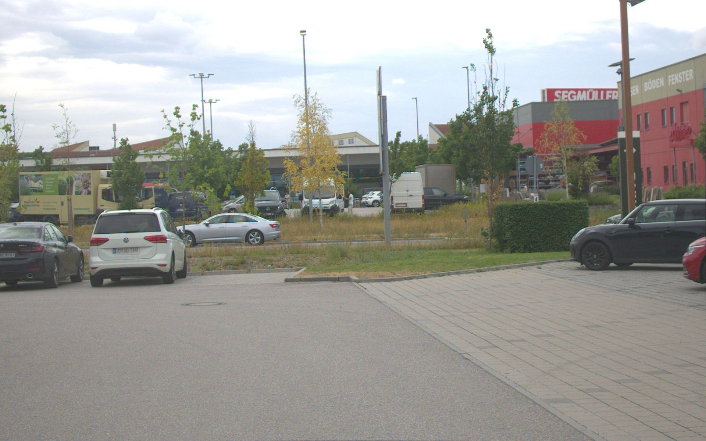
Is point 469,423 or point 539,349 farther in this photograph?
point 539,349

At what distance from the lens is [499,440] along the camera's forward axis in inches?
315

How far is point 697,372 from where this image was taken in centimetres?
1097

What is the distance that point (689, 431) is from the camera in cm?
829

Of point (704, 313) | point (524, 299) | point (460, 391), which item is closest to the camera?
point (460, 391)

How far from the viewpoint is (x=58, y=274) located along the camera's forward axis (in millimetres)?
26776

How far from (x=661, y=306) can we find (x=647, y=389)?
7.61 metres

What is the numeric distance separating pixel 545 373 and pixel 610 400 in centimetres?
164

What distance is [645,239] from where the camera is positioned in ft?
84.2

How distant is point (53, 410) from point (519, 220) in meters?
26.8

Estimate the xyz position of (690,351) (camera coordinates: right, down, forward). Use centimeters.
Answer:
(338, 134, 1253)

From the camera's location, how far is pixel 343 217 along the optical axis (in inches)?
2789

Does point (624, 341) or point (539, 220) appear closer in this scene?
point (624, 341)

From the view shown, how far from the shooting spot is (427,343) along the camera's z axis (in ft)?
44.7

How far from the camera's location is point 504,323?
15807 mm

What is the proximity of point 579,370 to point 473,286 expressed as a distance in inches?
418

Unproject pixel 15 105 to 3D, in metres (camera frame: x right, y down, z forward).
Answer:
(-9.48, -3.11, 35.72)

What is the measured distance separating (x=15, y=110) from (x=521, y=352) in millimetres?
25812

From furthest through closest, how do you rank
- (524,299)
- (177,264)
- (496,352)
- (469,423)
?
1. (177,264)
2. (524,299)
3. (496,352)
4. (469,423)

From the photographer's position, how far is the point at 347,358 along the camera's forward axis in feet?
40.6

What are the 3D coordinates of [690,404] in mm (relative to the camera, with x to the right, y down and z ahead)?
(2524, 1390, 9368)

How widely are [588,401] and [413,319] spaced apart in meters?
7.00
